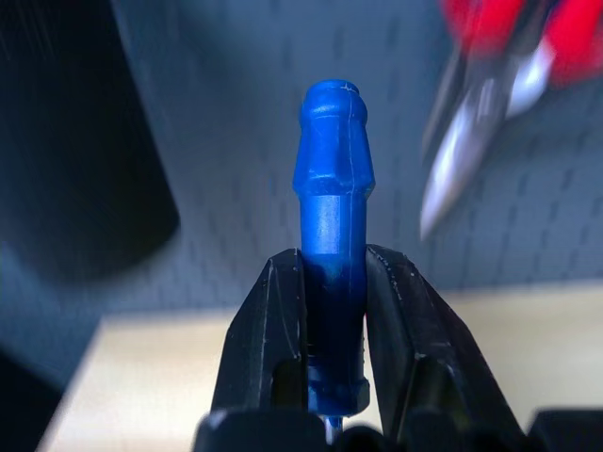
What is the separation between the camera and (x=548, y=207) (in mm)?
228

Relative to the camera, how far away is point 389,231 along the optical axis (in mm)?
251

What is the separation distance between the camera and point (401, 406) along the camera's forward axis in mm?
67

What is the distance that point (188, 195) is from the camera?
0.790ft

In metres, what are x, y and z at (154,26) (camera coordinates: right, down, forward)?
(-0.069, -0.094, 0.172)

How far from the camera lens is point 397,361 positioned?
0.069m

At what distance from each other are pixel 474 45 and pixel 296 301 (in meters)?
0.123

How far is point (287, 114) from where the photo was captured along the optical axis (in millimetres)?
197

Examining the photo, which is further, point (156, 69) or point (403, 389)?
point (156, 69)

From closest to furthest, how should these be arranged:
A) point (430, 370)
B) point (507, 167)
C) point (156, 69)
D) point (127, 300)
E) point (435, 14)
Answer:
point (430, 370) → point (435, 14) → point (156, 69) → point (507, 167) → point (127, 300)

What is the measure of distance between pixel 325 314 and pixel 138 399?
27.6 centimetres

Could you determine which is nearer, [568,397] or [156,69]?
[156,69]

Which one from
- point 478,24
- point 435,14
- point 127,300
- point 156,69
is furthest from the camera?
point 127,300

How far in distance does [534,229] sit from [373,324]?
0.208m

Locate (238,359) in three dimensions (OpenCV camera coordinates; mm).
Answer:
(-11, 23, 65)

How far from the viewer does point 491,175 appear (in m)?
0.215

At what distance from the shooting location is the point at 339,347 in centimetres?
9.2

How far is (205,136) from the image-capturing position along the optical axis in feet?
0.685

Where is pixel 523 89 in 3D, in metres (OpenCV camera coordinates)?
(0.086, -0.053, 0.140)

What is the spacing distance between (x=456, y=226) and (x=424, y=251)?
0.030 metres

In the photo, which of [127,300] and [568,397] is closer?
[568,397]

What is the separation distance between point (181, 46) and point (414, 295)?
16.4 centimetres

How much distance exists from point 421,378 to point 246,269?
0.236m
